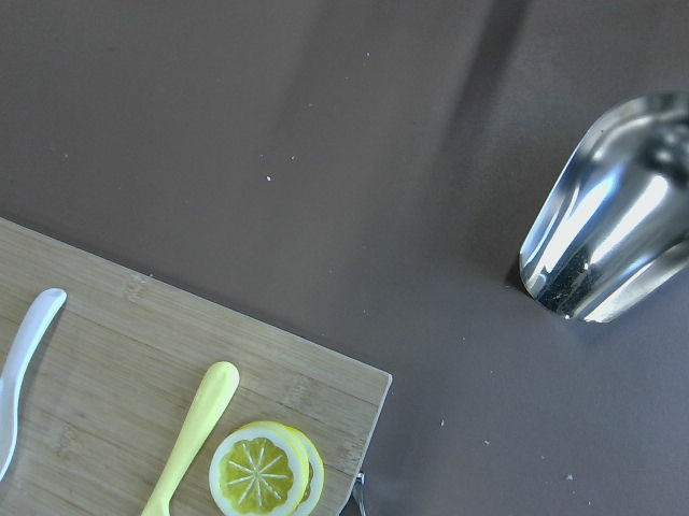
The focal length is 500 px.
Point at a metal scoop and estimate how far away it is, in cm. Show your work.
Location: (606, 241)
Opposite edges: (604, 114), (604, 320)
Size in pixels = 320 - 114 = 206 px
Physical size: about 12.4 cm
Distance from the camera = focal length * physical size / size in pixels = 500 * 12.4 / 206 = 30.1 cm
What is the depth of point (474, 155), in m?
0.343
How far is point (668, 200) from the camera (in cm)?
29.7
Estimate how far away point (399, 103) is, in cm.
35.8
